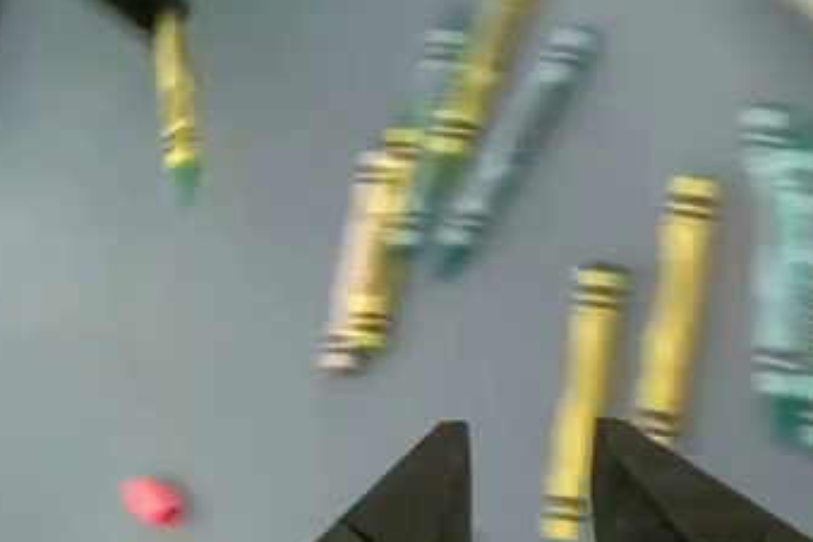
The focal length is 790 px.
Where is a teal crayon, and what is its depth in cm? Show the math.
Position in the image: (540, 101)
Edges: (436, 272), (585, 26)
Size in pixels = sqrt((585 - 436)^2 + (272 - 26)^2) = 288 px
True size ≈ 9.1 cm
Distance = focal length * true size / size in pixels = 790 * 9.1 / 288 = 25.0 cm
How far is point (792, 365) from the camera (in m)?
0.194
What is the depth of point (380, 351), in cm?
26.3
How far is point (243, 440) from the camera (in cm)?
28.7
